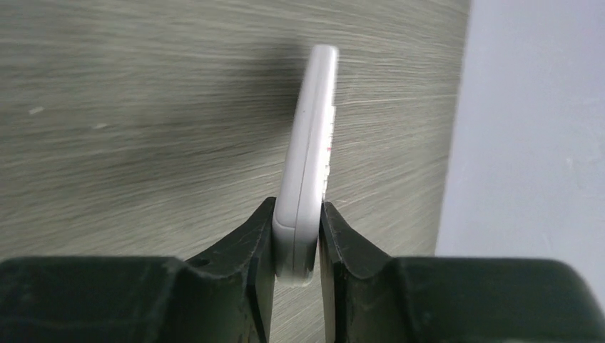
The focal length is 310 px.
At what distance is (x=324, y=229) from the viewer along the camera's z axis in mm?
108

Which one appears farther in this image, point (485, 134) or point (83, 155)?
point (485, 134)

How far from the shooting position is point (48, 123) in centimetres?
12.3

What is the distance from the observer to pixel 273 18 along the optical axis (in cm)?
18.7

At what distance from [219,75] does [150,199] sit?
76 millimetres

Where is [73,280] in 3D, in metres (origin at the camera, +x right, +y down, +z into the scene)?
(-0.025, 0.012, 0.033)

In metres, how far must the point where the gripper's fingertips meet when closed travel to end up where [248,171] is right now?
0.061

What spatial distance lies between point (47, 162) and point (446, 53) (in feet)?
1.292

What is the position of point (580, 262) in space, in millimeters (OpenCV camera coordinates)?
(344, 112, 380)

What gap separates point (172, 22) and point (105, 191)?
8.6 centimetres

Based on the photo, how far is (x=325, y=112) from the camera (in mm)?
147

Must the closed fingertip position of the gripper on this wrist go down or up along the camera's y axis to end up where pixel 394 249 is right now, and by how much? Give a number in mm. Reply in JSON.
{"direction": "down", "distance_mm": 77}

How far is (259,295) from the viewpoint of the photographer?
3.41 inches

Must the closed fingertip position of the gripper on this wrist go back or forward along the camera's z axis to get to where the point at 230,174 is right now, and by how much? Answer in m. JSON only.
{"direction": "forward", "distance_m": 0.039}

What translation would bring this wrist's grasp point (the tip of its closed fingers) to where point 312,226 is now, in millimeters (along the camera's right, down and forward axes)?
(6, 4, -30)

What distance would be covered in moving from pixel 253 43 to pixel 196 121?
2.28 inches

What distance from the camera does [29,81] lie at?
0.116 m

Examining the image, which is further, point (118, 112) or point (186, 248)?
point (186, 248)

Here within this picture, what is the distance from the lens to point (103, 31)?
0.129 meters

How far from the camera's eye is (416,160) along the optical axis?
0.367 meters

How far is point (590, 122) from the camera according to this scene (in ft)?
1.148

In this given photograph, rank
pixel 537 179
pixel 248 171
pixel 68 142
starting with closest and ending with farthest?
1. pixel 68 142
2. pixel 248 171
3. pixel 537 179

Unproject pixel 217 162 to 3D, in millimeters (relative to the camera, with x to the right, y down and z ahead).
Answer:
(-51, -6, 181)

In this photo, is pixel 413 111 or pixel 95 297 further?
pixel 413 111

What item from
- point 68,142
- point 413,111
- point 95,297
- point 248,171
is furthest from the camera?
point 413,111

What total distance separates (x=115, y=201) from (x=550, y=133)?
1.504 feet

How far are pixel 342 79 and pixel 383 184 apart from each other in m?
0.128
